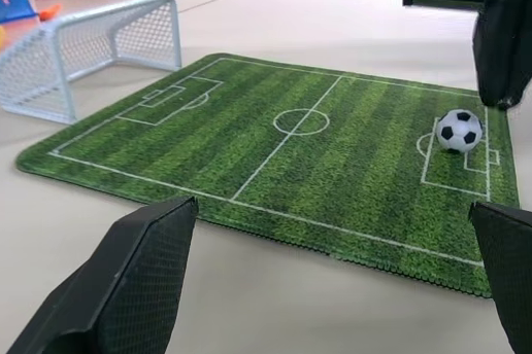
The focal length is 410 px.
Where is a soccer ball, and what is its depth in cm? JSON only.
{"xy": [457, 130], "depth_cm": 20.4}
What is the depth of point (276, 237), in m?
0.155
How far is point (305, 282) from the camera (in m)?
0.140
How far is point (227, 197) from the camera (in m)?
0.177
